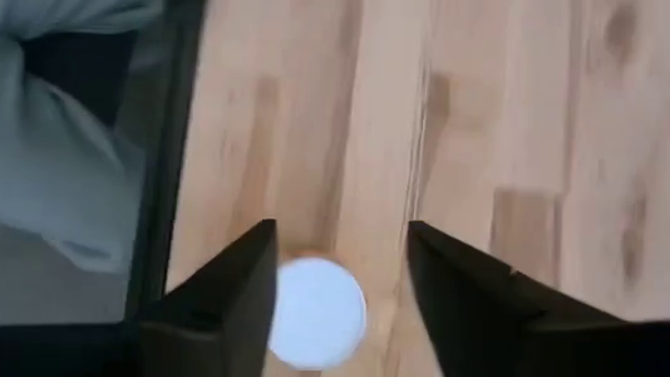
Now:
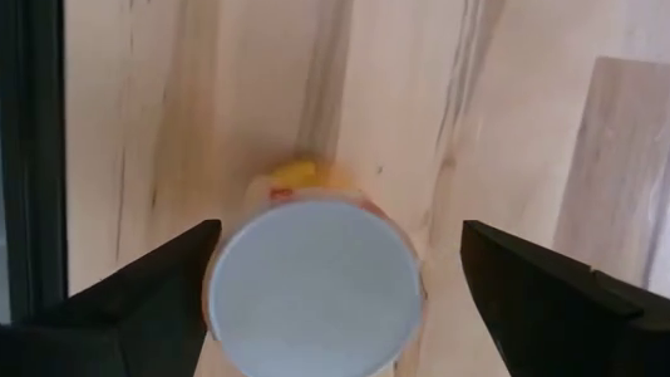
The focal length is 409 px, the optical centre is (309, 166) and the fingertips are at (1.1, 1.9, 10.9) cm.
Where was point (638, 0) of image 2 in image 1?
[514, 155]
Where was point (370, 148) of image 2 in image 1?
[357, 244]
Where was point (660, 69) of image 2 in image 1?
[536, 195]
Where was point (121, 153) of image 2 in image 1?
[205, 242]
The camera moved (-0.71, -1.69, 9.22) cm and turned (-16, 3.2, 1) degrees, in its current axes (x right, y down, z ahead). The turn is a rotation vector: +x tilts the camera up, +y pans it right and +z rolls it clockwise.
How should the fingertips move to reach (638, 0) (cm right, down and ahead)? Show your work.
In image 1: (514, 155)
Lens distortion: small
Without the rotation = (514, 155) rotated by (16, -3.2, -1) degrees = (494, 35)
Parallax in x = 494 - 638 = -144 px
Pixels from centre = 494 - 309 = 185 px
Depth = (focal length * move right - pixels from centre * move ahead) / parallax = (409 * (-0.71) - 185 * 9.22) / (-144) = (-290.39 - 1705.7) / (-144) = -1996.09 / (-144) = 13.9 cm
Right of the camera = (x - centre x) * depth / focal length = (638 - 309) * 13.9 / 409 = 11.2 cm
Down from the camera = (y - centre y) * depth / focal length = (0 - 166) * 13.9 / 409 = -5.6 cm
From the fingertips = (right, down, depth) - fingertips = (11.2, -5.6, 13.9) - (1.1, 1.9, 10.9) = (10.1, -7.5, 3.0) cm
Between the fingers? no
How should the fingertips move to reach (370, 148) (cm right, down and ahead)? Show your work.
In image 1: (357, 244)
Lens distortion: small
Without the rotation = (357, 244) rotated by (16, -3.2, -1) degrees = (334, 128)
Parallax in x = 334 - 370 = -36 px
Pixels from centre = 334 - 309 = 25 px
Depth = (focal length * move right - pixels from centre * move ahead) / parallax = (409 * (-0.71) - 25 * 9.22) / (-36) = (-290.39 - 230.5) / (-36) = -520.89 / (-36) = 14.5 cm
Right of the camera = (x - centre x) * depth / focal length = (370 - 309) * 14.5 / 409 = 2.2 cm
Down from the camera = (y - centre y) * depth / focal length = (148 - 166) * 14.5 / 409 = -0.6 cm
From the fingertips = (right, down, depth) - fingertips = (2.2, -0.6, 14.5) - (1.1, 1.9, 10.9) = (1.1, -2.5, 3.6) cm
Between the fingers? no
